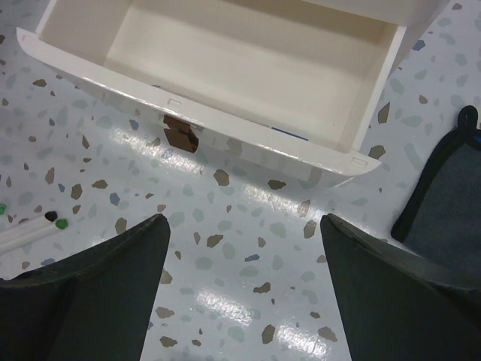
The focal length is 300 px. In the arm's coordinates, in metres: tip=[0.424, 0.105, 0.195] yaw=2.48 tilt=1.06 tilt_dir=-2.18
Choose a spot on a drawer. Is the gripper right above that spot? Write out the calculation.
Drawer: pixel (279, 78)
Going straight down, the gripper lands at: (261, 231)
Offset right in the picture ≈ 0.021 m
Offset up in the picture ≈ 0.128 m
Picture right, in the arm's axes = (cos(yaw), sin(yaw)) = (cos(2.48), sin(2.48)) = (-0.789, 0.614)
Picture up, in the arm's axes = (-sin(yaw), cos(yaw)) = (-0.614, -0.789)
Move = offset right × picture right + offset up × picture up = 0.021 × (-0.789, 0.614) + 0.128 × (-0.614, -0.789) = (-0.095, -0.088) m
New position = tip + move = (0.424, 0.105) + (-0.095, -0.088) = (0.329, 0.017) m
Length of the move = √((-0.095)² + (-0.088)²) = 0.129 m
Lined up (within 0.02 m)? 0.129 ≥ 0.02, so no
